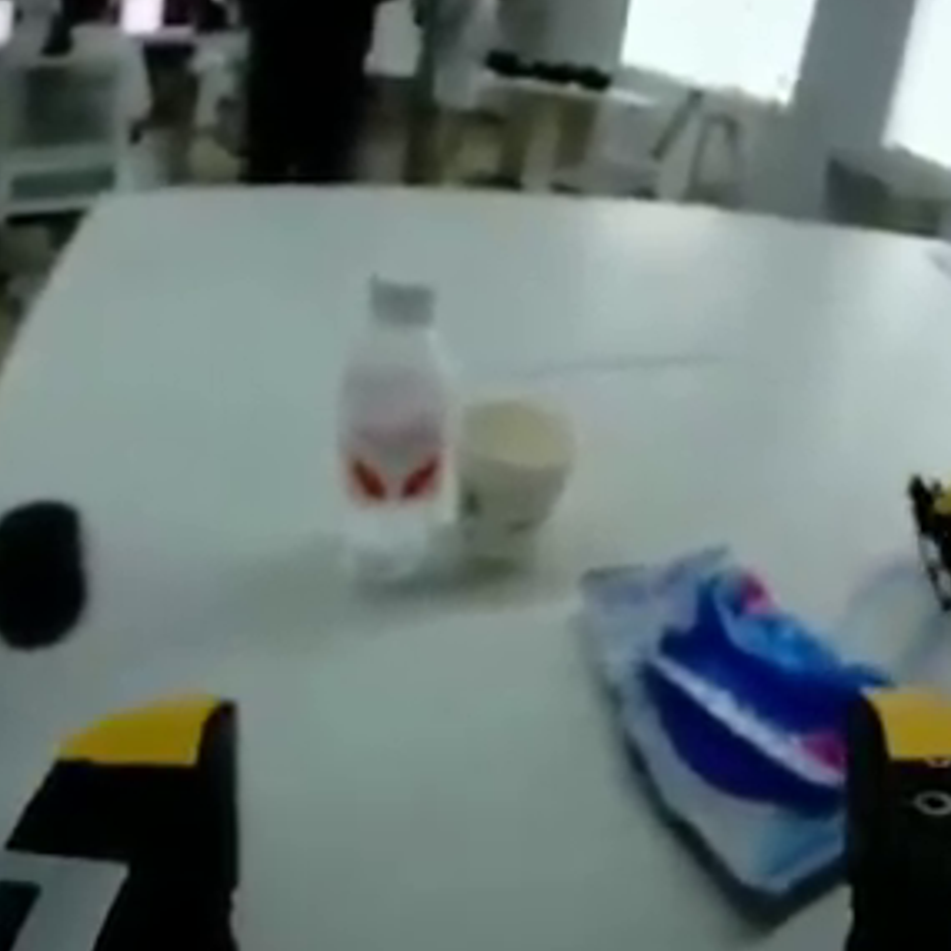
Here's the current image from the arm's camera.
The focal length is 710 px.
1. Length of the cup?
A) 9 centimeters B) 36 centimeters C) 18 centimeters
A
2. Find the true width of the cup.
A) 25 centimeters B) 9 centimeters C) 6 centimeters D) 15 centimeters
C
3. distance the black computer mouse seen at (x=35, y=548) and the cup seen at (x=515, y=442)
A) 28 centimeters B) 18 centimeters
A
